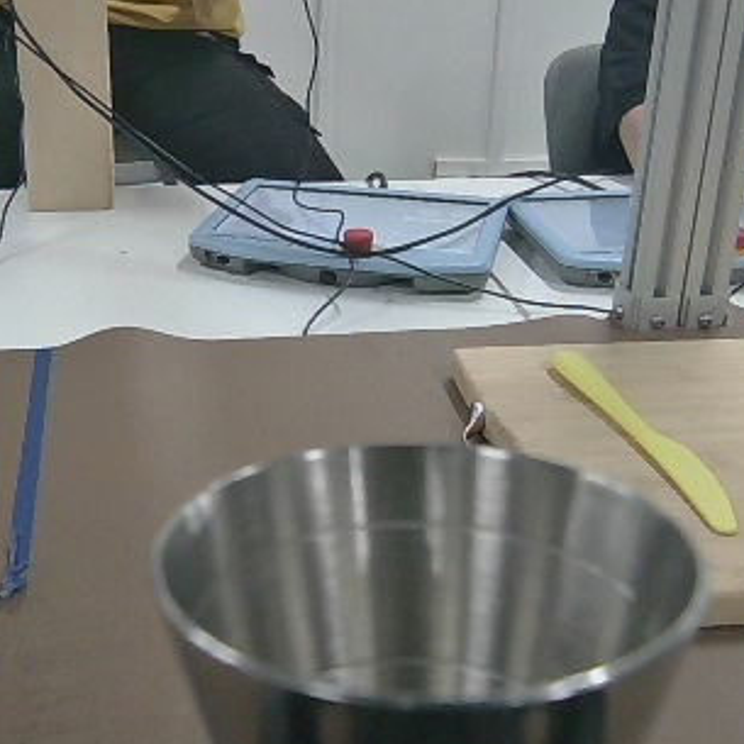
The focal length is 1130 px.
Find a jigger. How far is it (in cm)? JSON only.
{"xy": [432, 640], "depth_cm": 18.8}
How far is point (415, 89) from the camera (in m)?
2.654
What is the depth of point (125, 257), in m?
1.142
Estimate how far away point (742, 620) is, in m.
0.454
